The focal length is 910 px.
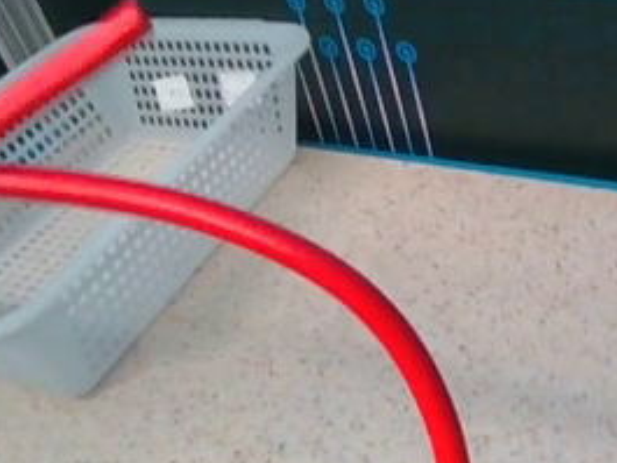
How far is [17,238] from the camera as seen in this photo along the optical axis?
78.7cm

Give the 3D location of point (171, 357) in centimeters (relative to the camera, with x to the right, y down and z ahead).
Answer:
(-8.8, 8.2, 62.4)

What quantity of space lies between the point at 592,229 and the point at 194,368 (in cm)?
27.7

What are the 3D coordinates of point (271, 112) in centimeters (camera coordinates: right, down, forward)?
(-2.7, -9.0, 70.1)

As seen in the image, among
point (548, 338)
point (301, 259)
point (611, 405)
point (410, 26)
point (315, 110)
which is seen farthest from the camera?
point (315, 110)

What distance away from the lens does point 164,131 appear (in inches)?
33.42

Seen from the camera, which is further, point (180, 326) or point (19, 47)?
point (19, 47)

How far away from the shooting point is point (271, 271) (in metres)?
0.66

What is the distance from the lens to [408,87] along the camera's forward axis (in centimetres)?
70.4

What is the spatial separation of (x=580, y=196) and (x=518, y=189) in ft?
0.16

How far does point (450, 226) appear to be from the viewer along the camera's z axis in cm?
64.1

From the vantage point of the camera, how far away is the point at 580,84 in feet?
2.00

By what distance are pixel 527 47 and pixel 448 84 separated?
8.1cm

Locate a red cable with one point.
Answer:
[338,287]

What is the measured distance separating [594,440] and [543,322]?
94 millimetres

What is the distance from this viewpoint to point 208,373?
0.60 meters

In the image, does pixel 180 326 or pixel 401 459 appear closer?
pixel 401 459

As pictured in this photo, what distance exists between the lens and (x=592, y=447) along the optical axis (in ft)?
1.52
